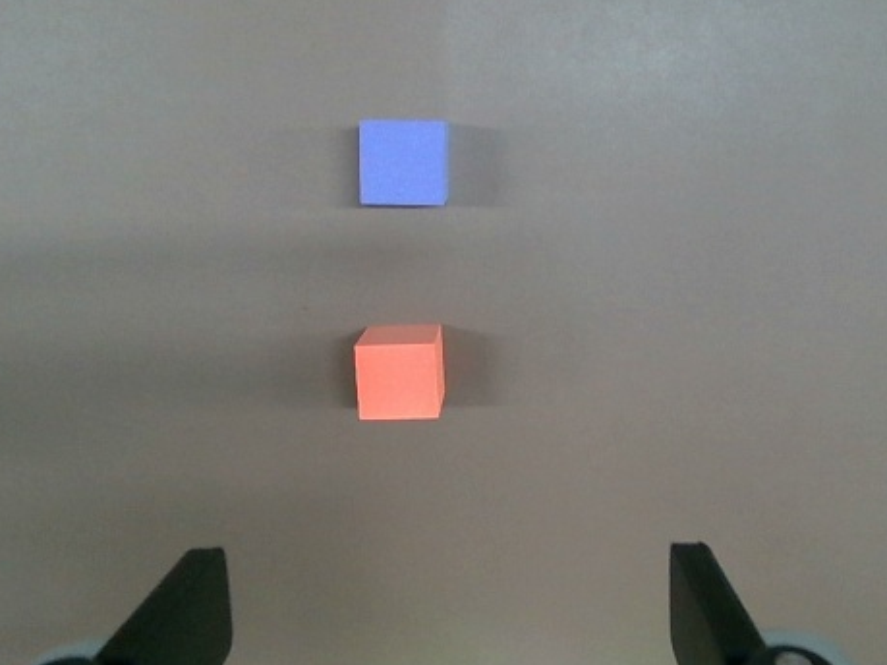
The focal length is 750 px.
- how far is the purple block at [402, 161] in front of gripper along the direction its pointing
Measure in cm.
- 38.6 cm
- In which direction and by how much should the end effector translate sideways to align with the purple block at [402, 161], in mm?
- 54 mm to the left
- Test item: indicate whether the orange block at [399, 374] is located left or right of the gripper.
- left
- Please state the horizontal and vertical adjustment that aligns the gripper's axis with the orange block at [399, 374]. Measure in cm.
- 6.2 cm to the left and 5.4 cm down
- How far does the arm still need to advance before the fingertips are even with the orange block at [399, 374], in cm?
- 40.2 cm
